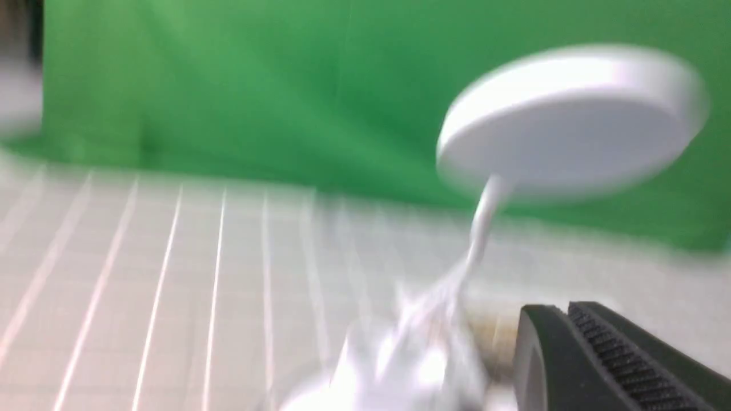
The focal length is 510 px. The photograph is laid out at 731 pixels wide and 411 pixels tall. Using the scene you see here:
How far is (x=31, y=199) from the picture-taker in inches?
21.15

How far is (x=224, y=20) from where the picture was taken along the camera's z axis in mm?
561

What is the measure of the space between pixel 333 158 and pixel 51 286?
0.33m

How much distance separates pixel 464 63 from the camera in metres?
0.62

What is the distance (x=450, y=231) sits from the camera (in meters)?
0.69

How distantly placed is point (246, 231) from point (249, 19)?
233mm

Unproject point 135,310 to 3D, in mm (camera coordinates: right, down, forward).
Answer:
(-198, 84, 442)

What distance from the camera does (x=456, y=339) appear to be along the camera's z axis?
0.46 meters

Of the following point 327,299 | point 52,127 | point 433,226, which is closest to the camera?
point 327,299

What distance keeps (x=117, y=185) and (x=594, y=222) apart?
64.5 cm

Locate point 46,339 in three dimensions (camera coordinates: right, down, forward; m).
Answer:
(-0.244, 0.098, 0.394)

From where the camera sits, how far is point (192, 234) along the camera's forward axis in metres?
0.55

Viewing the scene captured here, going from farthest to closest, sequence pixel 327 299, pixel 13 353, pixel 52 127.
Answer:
pixel 52 127 → pixel 327 299 → pixel 13 353

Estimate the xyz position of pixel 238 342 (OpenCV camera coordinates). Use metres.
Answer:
(-0.109, 0.111, 0.438)

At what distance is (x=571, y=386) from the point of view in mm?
88

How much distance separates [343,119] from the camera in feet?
2.07

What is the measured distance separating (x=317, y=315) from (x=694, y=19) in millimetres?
576

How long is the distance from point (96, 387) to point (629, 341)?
378mm

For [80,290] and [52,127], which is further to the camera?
[52,127]

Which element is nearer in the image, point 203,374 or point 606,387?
point 606,387

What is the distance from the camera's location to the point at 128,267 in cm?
48.5

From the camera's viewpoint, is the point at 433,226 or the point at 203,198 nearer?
the point at 203,198

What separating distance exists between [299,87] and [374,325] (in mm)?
291
